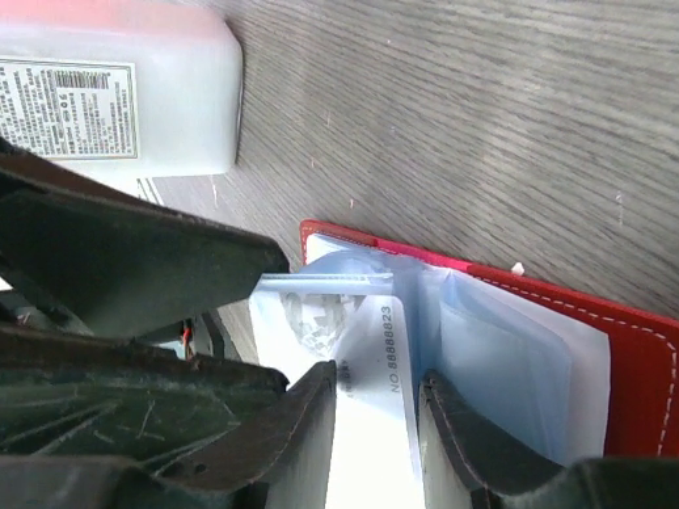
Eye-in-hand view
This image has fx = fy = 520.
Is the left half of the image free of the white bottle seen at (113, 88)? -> no
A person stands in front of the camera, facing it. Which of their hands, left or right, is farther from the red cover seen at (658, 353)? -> right
